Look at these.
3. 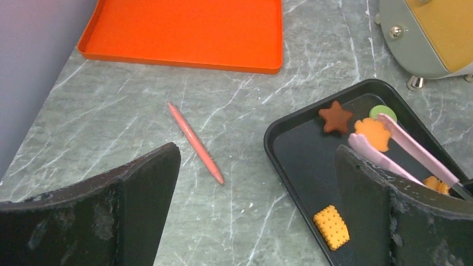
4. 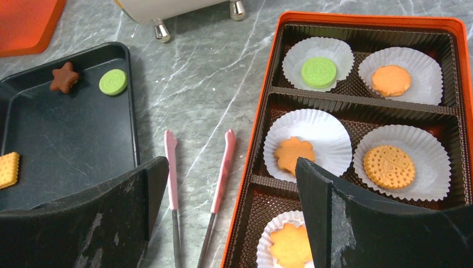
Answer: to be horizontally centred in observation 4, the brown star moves right.
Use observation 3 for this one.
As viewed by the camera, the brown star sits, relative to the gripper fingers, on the right.
